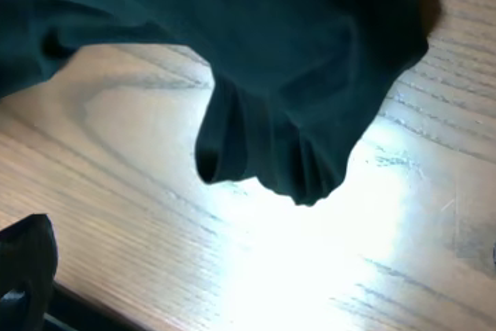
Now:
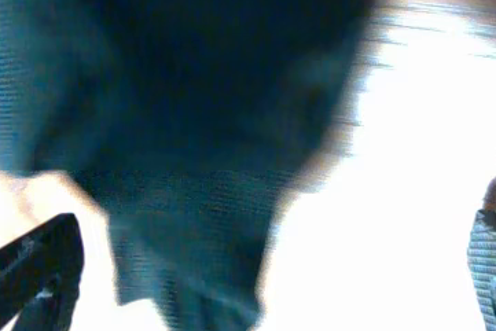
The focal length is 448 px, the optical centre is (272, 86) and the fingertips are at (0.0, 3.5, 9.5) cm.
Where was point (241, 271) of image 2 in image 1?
[341, 145]
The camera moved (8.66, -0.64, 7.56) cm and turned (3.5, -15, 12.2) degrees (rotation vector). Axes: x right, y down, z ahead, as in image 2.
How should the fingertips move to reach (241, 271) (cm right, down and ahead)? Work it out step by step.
In image 1: (341, 145)
Lens distortion: small
With the camera's turn undone = (341, 145) rotated by (-3.5, 15, -12.2) degrees = (485, 148)
Parallax in x = 485 − 241 = 244 px
Pixels from centre = 485 − 272 = 213 px
Depth = (focal length × move right − pixels from centre × move ahead) ÷ parallax = (448 × 8.66 − 213 × 7.56) ÷ 244 = (3879.68 − 1610.28) ÷ 244 = 2269.4 ÷ 244 = 9.3 cm
Right of the camera = (x − centre x) × depth ÷ focal length = (241 − 272) × 9.3 ÷ 448 = -0.6 cm
Down from the camera = (y − centre y) × depth ÷ focal length = (271 − 86) × 9.3 ÷ 448 = 3.8 cm
Offset = (right, down, depth) − fingertips = (-0.6, 3.8, 9.3) − (0.0, 3.5, 9.5) = (-0.6, 0.3, -0.2) cm
Between the fingers? yes
